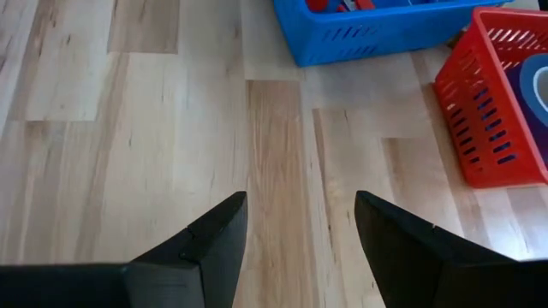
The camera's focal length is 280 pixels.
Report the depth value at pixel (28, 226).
136 mm
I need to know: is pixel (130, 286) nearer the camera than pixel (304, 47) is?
Yes
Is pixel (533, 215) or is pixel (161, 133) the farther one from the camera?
Pixel (533, 215)
